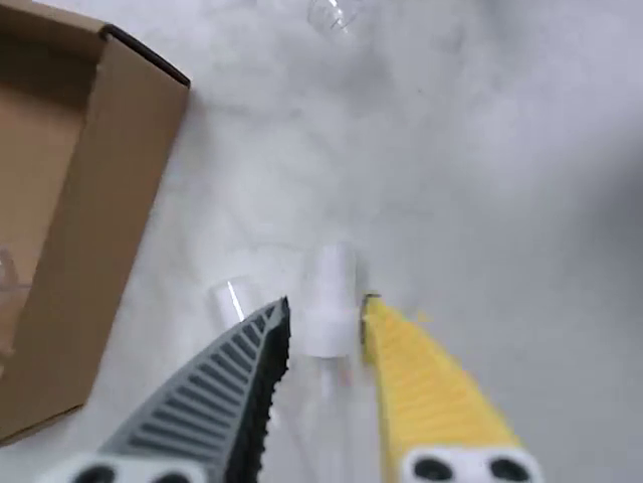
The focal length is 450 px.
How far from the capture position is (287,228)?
0.637 ft

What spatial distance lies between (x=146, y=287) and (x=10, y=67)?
0.15 meters

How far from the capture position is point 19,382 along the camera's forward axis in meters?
0.17

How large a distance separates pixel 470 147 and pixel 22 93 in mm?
232

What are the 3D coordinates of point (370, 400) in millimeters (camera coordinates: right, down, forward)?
(19, 63, 182)

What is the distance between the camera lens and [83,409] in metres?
0.22

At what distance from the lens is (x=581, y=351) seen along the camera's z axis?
0.16m

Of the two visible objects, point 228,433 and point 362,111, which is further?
point 362,111

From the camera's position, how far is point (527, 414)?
0.17 meters

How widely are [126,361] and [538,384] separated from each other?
0.18 meters

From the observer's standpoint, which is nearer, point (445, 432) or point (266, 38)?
point (445, 432)

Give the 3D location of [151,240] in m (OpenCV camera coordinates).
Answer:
(-0.080, -0.001, 0.212)

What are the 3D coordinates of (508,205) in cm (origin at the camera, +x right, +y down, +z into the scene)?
(6.9, -1.4, 17.0)

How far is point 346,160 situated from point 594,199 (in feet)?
0.30

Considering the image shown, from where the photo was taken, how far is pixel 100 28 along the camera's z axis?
153mm

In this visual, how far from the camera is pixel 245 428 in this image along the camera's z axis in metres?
0.09

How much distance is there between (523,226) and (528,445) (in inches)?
3.16

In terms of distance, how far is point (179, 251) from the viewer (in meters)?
0.21

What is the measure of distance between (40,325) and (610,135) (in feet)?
0.71

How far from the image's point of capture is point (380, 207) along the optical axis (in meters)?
0.18

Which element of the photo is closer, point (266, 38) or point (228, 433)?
point (228, 433)
